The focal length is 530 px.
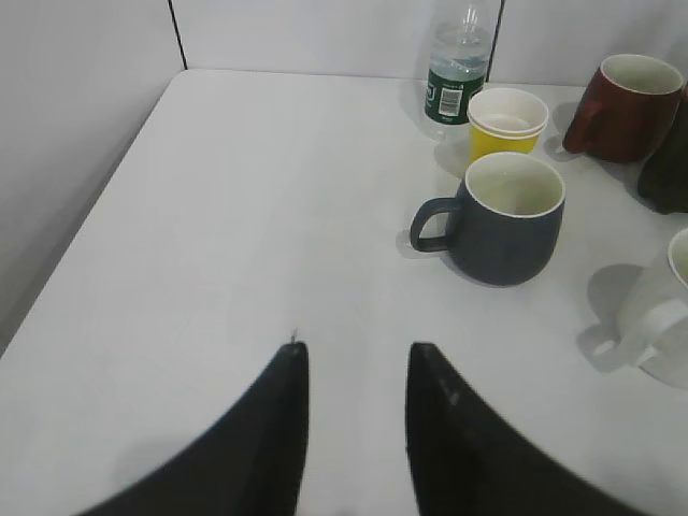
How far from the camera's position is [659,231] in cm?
48.2

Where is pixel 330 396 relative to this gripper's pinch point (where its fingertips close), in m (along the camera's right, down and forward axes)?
(-0.012, 0.072, 0.245)

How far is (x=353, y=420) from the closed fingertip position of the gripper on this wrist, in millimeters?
247

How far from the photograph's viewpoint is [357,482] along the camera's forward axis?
324 millimetres

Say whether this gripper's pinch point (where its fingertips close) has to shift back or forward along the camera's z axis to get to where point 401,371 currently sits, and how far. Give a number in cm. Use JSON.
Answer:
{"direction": "forward", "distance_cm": 25.9}

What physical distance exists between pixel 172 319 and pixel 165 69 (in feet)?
1.238

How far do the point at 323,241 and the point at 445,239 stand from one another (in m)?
0.109

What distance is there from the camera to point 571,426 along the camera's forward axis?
0.348 meters

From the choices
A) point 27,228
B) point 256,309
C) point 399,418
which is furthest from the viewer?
point 27,228

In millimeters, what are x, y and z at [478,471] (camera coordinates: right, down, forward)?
(18, 31, 71)

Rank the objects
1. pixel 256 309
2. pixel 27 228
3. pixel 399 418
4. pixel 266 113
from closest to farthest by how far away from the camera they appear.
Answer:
pixel 399 418
pixel 256 309
pixel 27 228
pixel 266 113

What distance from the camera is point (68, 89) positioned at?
1.685 feet

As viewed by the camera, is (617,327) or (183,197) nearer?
(617,327)

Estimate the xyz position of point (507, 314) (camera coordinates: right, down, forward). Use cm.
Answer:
(12.8, 5.8, 41.5)

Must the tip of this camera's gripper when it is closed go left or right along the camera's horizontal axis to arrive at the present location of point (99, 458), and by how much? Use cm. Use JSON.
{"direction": "left", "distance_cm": 15.6}

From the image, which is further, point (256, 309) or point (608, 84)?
point (608, 84)

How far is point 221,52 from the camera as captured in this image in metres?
0.677

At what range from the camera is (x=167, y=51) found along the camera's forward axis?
0.654 meters

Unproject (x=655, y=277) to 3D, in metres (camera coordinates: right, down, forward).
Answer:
(0.202, 0.024, 0.347)

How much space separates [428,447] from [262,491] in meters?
0.037

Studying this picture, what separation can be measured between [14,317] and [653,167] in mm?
609

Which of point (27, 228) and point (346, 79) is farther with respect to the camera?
point (346, 79)

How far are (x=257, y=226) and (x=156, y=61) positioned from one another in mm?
289

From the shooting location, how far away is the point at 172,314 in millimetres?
415

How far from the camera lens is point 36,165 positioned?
49.3 cm

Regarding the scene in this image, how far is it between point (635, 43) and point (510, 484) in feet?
2.247

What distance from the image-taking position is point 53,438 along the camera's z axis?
343mm
